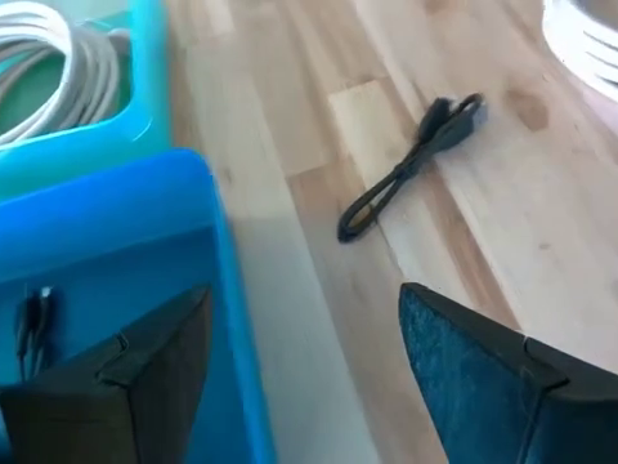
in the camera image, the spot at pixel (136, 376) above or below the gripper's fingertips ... Below.
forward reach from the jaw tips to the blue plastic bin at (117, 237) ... 14.0 cm.
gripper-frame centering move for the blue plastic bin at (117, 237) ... 10.8 cm to the left; 3.2 cm down.
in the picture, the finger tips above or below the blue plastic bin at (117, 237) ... Below.
